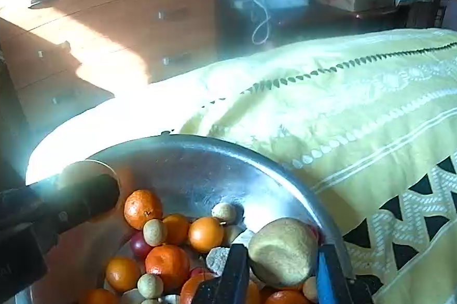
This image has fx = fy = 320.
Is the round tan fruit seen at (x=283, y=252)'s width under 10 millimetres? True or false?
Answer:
False
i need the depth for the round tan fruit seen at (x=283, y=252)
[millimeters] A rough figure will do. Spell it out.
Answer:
One hundred twelve millimetres
